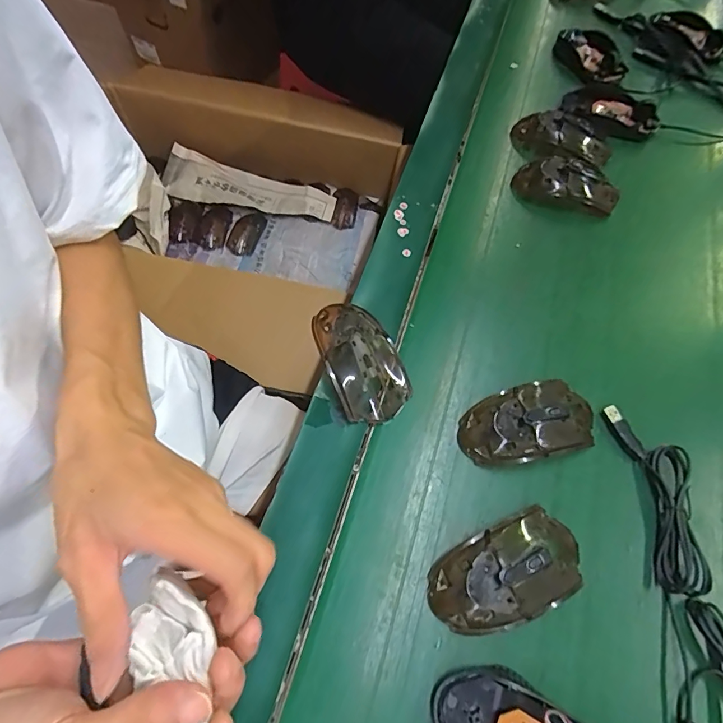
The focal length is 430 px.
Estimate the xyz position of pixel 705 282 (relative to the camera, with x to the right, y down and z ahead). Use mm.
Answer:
(338, -78, 422)

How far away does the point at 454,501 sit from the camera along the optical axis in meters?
0.326

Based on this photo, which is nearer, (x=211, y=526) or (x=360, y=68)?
(x=211, y=526)

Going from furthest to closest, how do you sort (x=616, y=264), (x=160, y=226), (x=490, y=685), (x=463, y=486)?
(x=160, y=226) > (x=616, y=264) > (x=463, y=486) > (x=490, y=685)

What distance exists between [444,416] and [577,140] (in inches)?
14.25

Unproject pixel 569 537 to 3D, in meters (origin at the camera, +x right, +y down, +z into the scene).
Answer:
(0.148, 0.126, 0.307)

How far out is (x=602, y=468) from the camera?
342mm

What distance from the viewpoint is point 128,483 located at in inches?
8.75

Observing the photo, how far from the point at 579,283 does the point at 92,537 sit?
43.7 cm

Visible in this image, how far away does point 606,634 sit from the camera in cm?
29.7

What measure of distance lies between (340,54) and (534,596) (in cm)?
132.4

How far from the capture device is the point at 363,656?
281 mm

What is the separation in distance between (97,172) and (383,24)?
0.984 metres

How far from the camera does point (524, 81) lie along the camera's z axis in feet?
1.856

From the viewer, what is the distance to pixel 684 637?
0.299m

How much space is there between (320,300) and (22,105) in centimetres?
46.8

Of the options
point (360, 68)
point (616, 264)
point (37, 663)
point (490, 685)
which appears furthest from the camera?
point (360, 68)

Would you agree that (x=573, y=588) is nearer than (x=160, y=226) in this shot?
Yes

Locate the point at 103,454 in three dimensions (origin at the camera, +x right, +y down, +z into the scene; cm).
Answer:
(-14.1, 5.1, 23.5)

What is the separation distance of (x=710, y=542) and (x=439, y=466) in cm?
21.0

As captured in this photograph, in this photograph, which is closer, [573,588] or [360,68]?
[573,588]

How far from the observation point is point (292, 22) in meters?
1.202

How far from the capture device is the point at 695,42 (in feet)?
1.891
